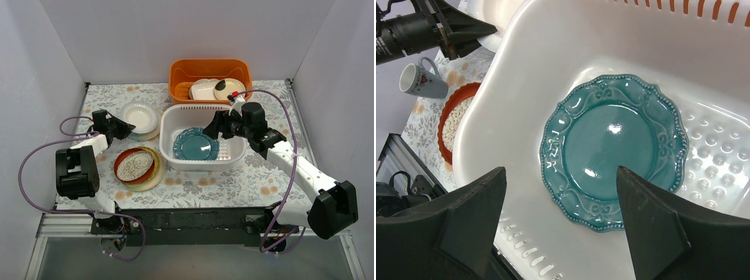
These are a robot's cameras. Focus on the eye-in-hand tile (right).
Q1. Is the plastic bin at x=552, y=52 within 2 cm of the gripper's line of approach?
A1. No

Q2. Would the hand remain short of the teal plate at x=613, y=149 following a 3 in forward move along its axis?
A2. Yes

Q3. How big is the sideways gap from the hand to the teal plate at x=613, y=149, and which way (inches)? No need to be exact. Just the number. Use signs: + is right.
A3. 3

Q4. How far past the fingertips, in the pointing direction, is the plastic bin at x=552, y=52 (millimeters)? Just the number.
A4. 225

